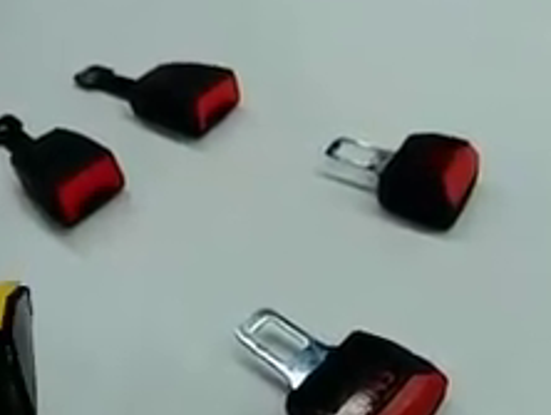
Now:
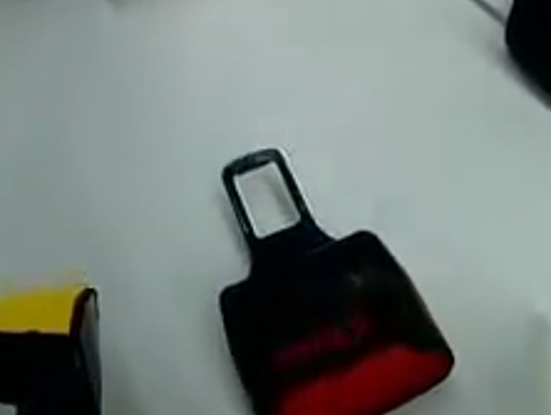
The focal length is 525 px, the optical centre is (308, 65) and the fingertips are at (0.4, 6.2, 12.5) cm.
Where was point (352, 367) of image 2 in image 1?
[393, 399]
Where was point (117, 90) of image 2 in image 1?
[110, 304]
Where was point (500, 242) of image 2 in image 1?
[431, 321]
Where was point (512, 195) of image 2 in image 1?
[424, 291]
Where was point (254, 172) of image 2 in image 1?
[257, 325]
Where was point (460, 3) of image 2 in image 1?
[337, 188]
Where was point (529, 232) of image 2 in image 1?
[445, 310]
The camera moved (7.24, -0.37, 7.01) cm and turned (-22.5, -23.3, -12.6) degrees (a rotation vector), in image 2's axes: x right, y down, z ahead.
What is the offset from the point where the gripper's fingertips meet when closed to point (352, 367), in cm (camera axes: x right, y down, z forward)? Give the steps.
Same point in image 1: (393, 399)
Lens distortion: noticeable, but triangulation still works here
Without the rotation = (393, 399) rotated by (22.5, 23.3, 12.6) degrees = (551, 212)
Disparity in x = 551 - 352 = 199 px
Pixels from centre = 551 - 308 = 243 px
Depth = (focal length * move right - pixels from centre * move ahead) / disparity = (525 * 7.24 - 243 * 7.01) / 199 = (3801 - 1703.43) / 199 = 2097.57 / 199 = 10.5 cm
Right of the camera ≈ 1.0 cm
Down from the camera ≈ 6.8 cm
From the fingertips = (right, down, depth) - fingertips = (1.0, 6.8, 10.5) - (0.4, 6.2, 12.5) = (0.6, 0.6, -2.0) cm
Between the fingers? yes
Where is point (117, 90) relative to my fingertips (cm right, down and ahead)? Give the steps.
Same point in image 1: (110, 304)
Lens distortion: too large to triangulate
Estimated depth ≈ 20.9 cm
Right of the camera ≈ -7.9 cm
Down from the camera ≈ 1.0 cm
From the fingertips = (right, down, depth) - fingertips = (-7.9, 1.0, 20.9) - (0.4, 6.2, 12.5) = (-8.3, -5.2, 8.4) cm
Between the fingers? no
